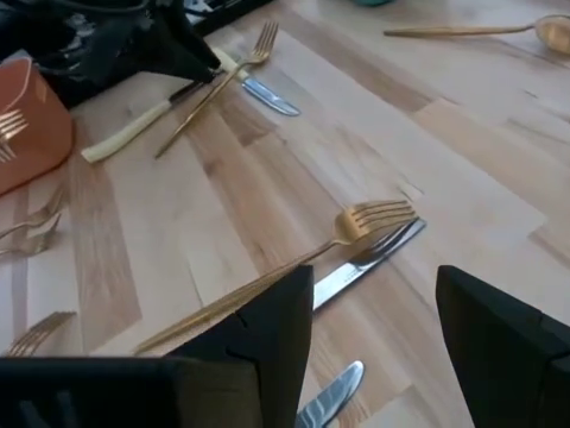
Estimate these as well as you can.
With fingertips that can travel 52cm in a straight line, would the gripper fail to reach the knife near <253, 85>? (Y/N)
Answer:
N
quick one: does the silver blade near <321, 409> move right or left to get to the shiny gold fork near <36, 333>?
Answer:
left
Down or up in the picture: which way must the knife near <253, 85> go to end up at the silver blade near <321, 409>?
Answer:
down
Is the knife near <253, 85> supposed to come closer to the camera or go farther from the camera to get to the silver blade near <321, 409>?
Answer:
closer
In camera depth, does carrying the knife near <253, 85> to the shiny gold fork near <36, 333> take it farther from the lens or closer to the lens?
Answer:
closer
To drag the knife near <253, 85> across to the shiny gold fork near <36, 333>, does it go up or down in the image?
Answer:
down
